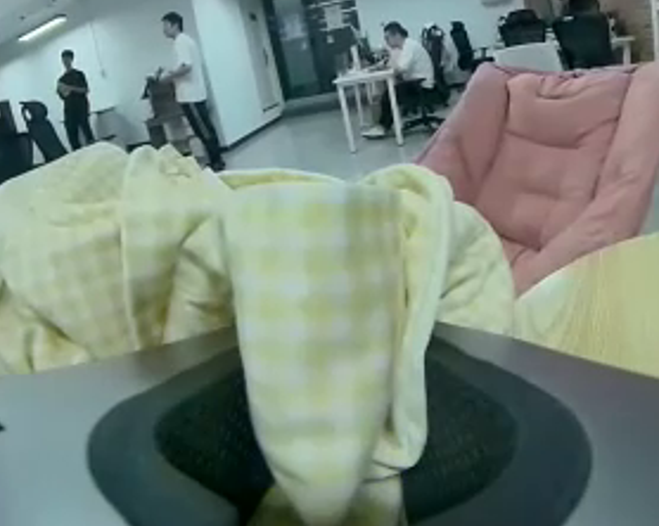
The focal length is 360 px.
- Which is nearer to us in this shot, the pink seat @ <555, 164> or the spot at pixel <541, 62>? Tell me briefly.
- The pink seat @ <555, 164> is the nearer one.
- From where the camera sits, does the spot at pixel <446, 155> lie nearer than the spot at pixel <117, 84>? Yes or no?
- yes
- What distance is the spot at pixel <257, 65> from the camera at? Tell me briefly.
- Approximately 4.8 m.
- Out of the spot at pixel <510, 84> and the spot at pixel <567, 41>, which one is the farther away? Tell me briefly.
- That would be the spot at pixel <567, 41>.
- What's the distance to the spot at pixel <41, 15> from the camera position? Tell me briefly.
- It's 3.8 m away.
- Measure the straight-line distance from the pink seat @ <555, 164> to the spot at pixel <257, 65>. Tell me briefly.
- My estimate is 5.1 m.
